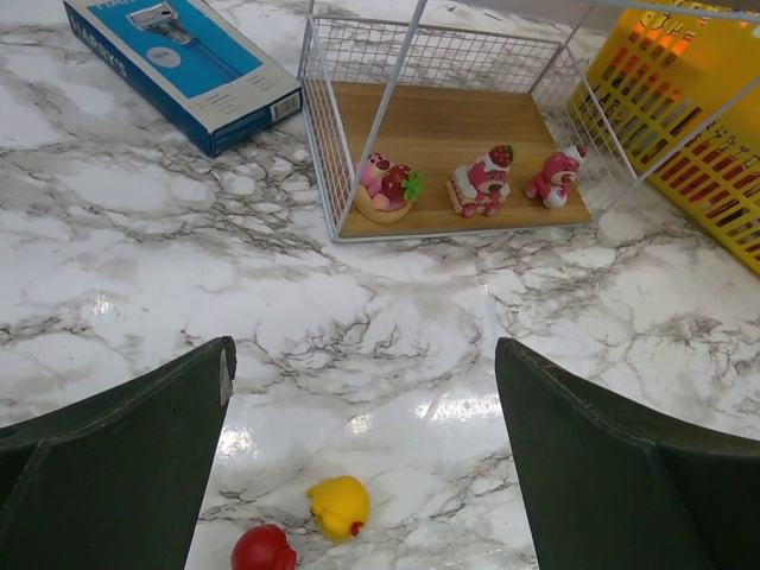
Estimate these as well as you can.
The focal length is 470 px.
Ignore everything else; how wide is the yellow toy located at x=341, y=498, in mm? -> I'd put it at 34 mm.
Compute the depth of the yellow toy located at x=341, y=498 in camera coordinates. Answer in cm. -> 28.2 cm.
